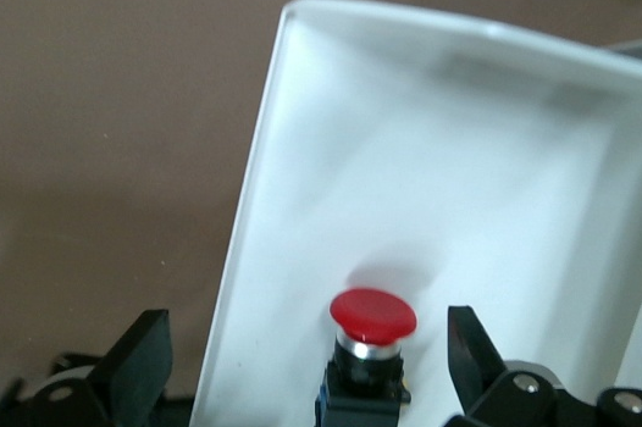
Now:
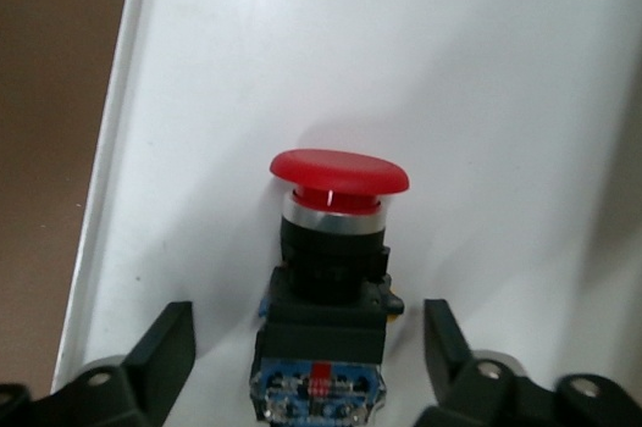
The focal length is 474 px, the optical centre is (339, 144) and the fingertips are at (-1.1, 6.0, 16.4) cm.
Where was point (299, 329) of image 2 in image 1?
[346, 412]
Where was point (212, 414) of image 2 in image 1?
out of view
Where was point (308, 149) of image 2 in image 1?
[353, 291]
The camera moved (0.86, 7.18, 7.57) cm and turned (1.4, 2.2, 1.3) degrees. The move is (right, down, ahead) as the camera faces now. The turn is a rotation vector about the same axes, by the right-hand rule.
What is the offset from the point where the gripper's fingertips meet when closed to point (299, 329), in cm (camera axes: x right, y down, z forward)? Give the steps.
Match in image 1: (346, 412)
Lens distortion: small
Corrected for the turn = (346, 412) rotated by (-1.4, -2.2, -1.3) degrees = (334, 427)
Disparity in y = 427 - 329 = 98 px
Pixels from centre = 427 - 144 = 283 px
Depth = (focal length * move down - pixels from centre * move ahead) / disparity = (474 * 7.18 - 283 * 7.57) / 98 = (3403.32 - 2142.31) / 98 = 1261.01 / 98 = 12.9 cm
Right of the camera = (x - centre x) * depth / focal length = (299 - 339) * 12.9 / 474 = -1.1 cm
Down from the camera = (y - centre y) * depth / focal length = (329 - 144) * 12.9 / 474 = 5.0 cm
Offset = (right, down, depth) - fingertips = (-1.1, 5.0, 12.9) - (-1.1, 6.0, 16.4) = (0.0, -1.0, -3.5) cm
Between the fingers? maybe
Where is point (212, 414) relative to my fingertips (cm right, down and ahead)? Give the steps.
Match in image 1: out of view, so can't triangulate
Depth ≈ 15.7 cm
Right of the camera = (x - centre x) * depth / focal length = (212 - 339) * 15.7 / 474 = -4.2 cm
Down from the camera = (y - centre y) * depth / focal length = (414 - 144) * 15.7 / 474 = 8.9 cm
Offset = (right, down, depth) - fingertips = (-4.2, 8.9, 15.7) - (-1.1, 6.0, 16.4) = (-3.1, 2.9, -0.7) cm
Between the fingers? no
